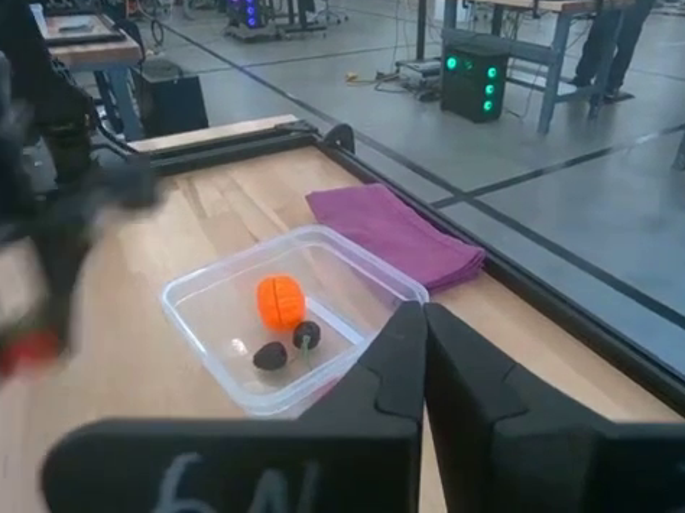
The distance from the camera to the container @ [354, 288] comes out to 19 in.
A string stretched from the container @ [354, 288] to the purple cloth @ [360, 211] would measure 6 in.
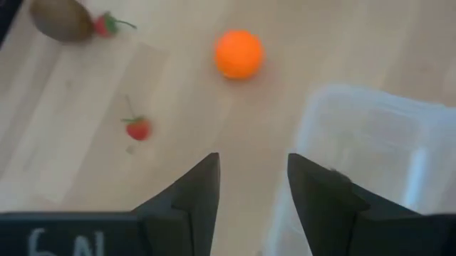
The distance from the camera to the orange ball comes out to 9 in.
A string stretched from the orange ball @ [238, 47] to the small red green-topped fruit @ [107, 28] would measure 7 in.
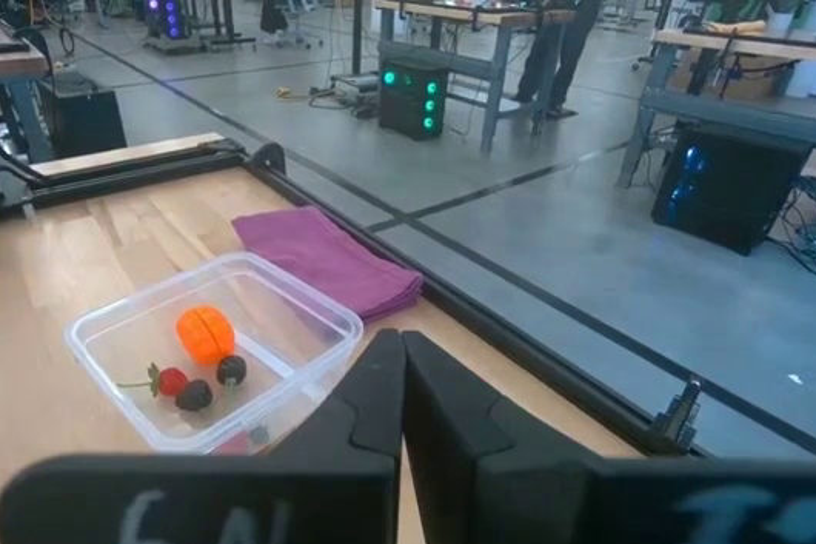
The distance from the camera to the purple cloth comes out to 23 in.
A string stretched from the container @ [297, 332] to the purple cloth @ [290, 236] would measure 7 in.
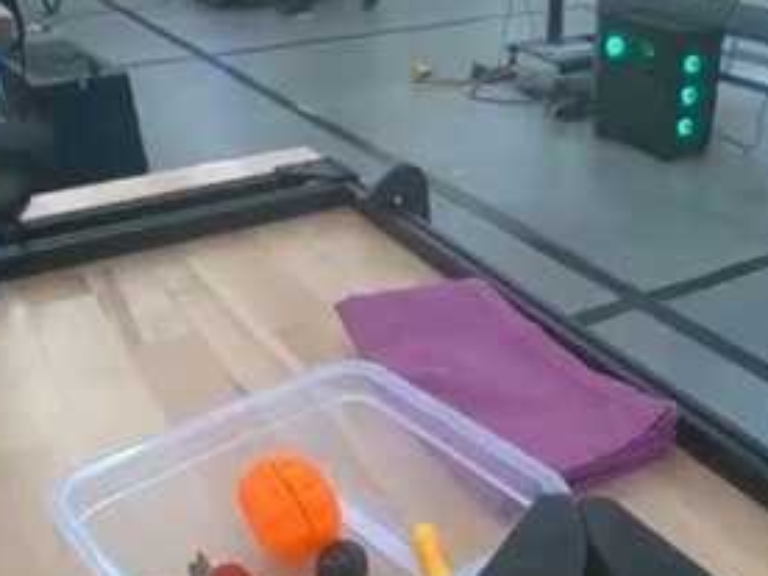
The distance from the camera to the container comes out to 18 in.
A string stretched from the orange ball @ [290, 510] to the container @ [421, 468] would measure 3 in.
